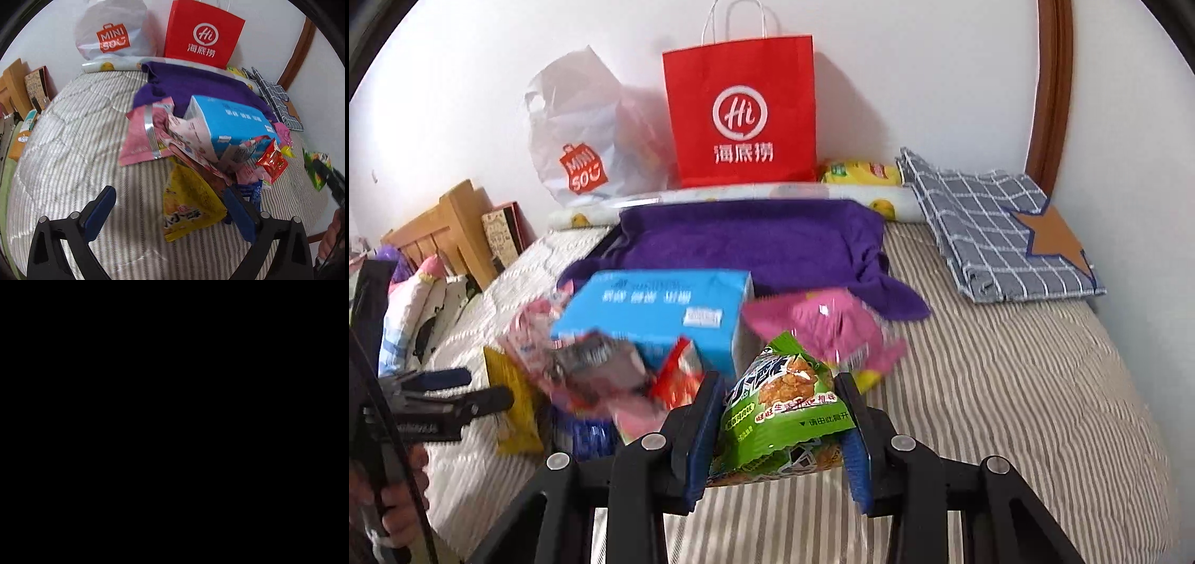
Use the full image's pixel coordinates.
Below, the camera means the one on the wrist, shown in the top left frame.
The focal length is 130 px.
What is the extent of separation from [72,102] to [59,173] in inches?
6.65

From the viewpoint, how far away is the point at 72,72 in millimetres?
398

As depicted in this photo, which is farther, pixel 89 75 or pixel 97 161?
pixel 89 75

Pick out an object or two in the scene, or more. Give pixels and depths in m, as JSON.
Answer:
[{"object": "small red packet", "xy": [272, 163], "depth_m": 0.160}, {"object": "pink bag", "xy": [142, 138], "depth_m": 0.141}, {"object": "light-blue box", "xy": [228, 127], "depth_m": 0.149}, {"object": "yellow packet", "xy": [188, 202], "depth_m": 0.104}]

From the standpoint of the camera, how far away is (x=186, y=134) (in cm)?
14.2

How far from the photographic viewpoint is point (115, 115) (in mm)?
209

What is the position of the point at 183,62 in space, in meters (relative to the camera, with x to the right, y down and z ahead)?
(0.037, -0.258, 0.330)

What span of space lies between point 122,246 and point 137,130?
0.126m

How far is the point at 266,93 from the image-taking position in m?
0.367

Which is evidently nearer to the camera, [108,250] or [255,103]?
[108,250]

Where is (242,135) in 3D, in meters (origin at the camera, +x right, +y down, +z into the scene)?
(0.090, -0.018, 0.148)

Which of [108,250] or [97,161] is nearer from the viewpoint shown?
[108,250]

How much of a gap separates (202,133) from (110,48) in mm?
366

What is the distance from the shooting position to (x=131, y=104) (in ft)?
0.765

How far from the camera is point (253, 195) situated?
0.131 meters

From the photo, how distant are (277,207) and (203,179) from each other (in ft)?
0.561

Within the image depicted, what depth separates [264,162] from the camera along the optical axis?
0.545ft

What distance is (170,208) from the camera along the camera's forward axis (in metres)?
0.109
